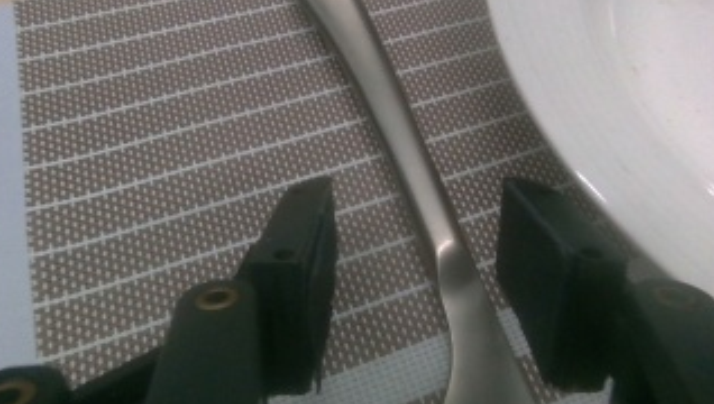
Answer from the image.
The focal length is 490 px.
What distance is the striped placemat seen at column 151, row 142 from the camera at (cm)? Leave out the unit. 13.5
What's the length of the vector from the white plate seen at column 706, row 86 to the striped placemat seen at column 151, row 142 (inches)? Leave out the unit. 6.4
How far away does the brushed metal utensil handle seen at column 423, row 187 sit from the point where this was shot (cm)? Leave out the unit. 12.8
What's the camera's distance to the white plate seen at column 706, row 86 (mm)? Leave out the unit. 141
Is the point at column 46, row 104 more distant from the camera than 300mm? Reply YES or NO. NO.
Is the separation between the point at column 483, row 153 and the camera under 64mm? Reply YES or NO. NO.
